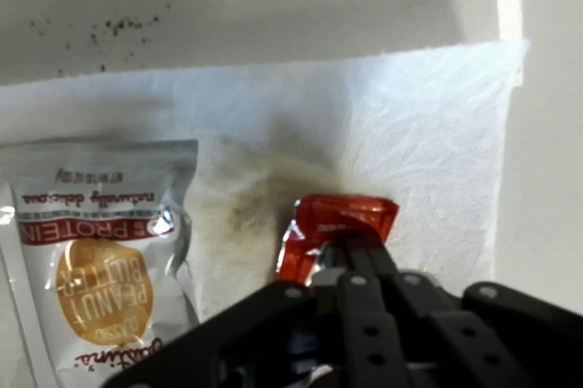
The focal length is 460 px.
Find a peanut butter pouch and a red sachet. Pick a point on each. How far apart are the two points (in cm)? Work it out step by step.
Peanut butter pouch: at (90, 220), depth ≈ 15.1 cm
Red sachet: at (329, 214), depth ≈ 15.9 cm
Difference in the image plane ≈ 7.9 cm
Depth difference = 15.9 - 15.1 = 0.8 cm
Distance = √(difference in the image plane² + depth difference²) = √(7.9² + 0.8²) = 7.9 cm
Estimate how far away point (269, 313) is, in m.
0.112
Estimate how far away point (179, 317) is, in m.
0.172
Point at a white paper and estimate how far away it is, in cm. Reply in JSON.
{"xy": [385, 123], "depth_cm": 15.3}
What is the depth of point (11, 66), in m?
0.149
